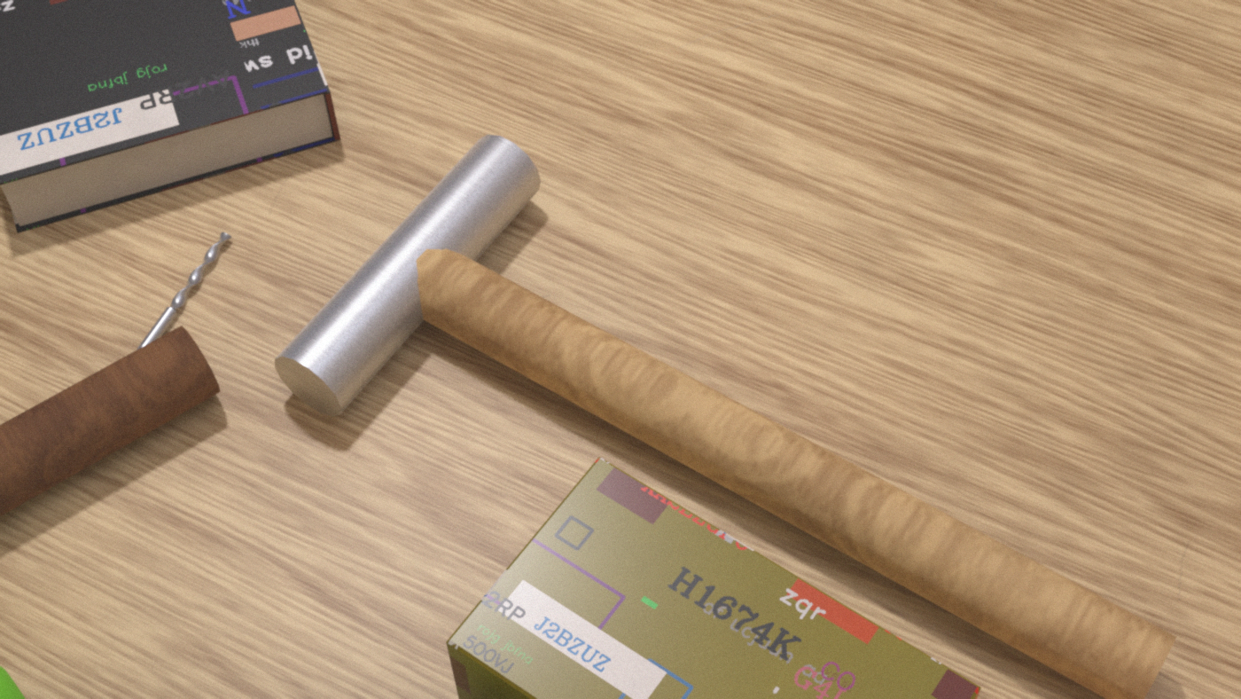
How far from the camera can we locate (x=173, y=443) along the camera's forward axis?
54.9 centimetres

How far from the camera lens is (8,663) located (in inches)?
19.95

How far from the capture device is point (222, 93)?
1.967ft

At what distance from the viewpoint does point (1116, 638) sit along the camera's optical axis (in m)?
0.479

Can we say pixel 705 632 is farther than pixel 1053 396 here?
No

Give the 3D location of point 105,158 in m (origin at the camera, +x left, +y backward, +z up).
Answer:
(0.176, -0.589, 0.066)

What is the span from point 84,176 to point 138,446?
4.14 inches

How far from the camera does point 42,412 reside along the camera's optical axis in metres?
0.526

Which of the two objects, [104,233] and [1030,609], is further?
[104,233]

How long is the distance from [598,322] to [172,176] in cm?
16.3

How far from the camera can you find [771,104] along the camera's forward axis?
0.629m

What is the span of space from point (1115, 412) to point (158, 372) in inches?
11.95

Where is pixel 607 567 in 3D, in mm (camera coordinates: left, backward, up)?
(3, -438, -56)

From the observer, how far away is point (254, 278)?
58.6 centimetres

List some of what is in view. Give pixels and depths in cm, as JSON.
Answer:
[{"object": "hammer", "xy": [694, 426], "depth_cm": 52.2}]

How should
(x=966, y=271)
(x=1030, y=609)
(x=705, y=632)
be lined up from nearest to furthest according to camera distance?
(x=705, y=632), (x=1030, y=609), (x=966, y=271)

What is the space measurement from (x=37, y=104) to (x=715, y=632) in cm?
32.3

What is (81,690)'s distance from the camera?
50.1 cm
